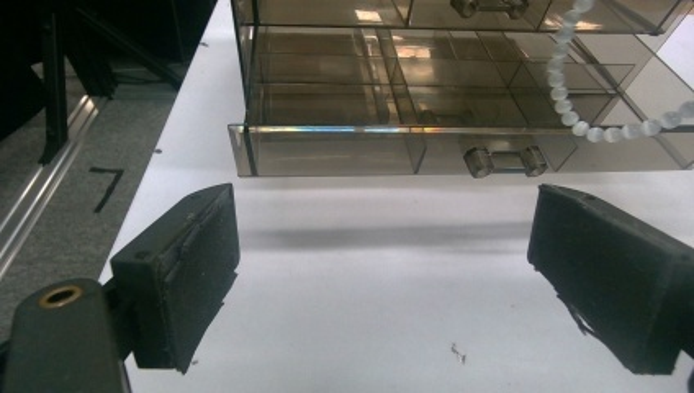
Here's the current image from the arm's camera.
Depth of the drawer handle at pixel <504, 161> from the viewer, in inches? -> Around 6.0 inches.
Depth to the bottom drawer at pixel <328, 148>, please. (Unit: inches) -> Around 5.8 inches.
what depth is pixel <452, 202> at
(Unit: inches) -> Around 7.9 inches.
